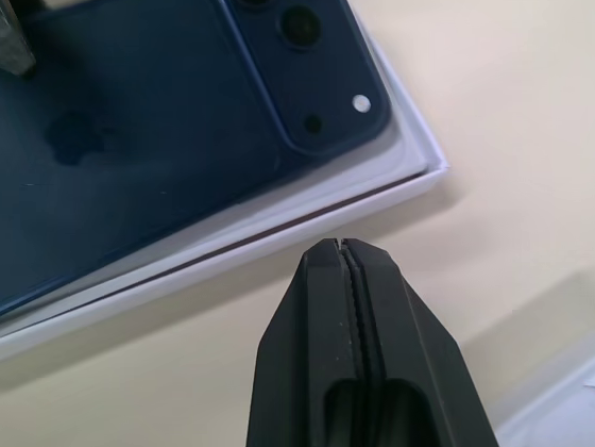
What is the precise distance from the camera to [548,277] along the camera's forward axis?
15.5 cm

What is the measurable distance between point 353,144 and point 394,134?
0.022m

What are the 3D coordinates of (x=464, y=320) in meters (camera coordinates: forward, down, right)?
(0.146, 0.034, 0.059)

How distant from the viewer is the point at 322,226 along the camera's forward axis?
14.1 cm

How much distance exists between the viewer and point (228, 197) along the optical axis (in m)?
0.124

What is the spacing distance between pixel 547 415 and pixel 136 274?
5.38 inches

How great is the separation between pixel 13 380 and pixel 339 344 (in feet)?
0.371

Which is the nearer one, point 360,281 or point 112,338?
point 360,281

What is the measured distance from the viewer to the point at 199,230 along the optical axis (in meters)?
0.126

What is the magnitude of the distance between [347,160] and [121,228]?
75 mm

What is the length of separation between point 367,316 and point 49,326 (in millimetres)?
98

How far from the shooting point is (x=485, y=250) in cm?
15.6

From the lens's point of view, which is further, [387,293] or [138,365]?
[138,365]

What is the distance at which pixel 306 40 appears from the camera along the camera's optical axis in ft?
0.449

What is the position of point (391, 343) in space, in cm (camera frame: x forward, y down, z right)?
(6.2, 1.8, 1.4)

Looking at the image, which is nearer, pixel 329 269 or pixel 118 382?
pixel 329 269

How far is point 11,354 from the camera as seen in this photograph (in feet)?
0.407

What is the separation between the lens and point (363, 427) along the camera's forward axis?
6.2cm

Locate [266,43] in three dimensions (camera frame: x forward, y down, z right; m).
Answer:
(0.134, -0.058, -0.010)

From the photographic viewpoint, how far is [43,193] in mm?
113
